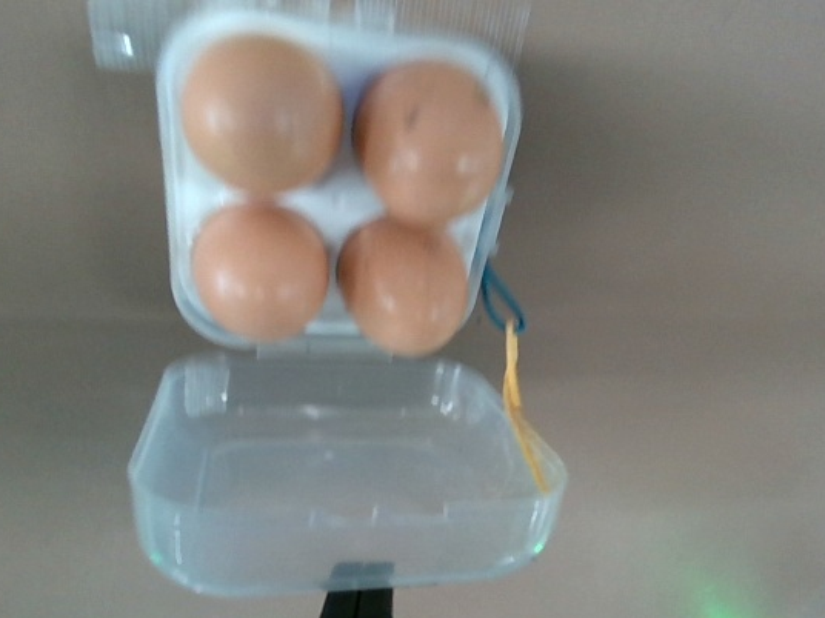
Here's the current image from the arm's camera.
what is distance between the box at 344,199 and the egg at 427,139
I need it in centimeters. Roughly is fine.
4 centimeters.
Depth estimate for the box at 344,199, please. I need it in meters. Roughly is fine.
0.19 meters.
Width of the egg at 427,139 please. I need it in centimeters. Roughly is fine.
4 centimeters.
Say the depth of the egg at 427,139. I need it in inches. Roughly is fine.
7 inches.
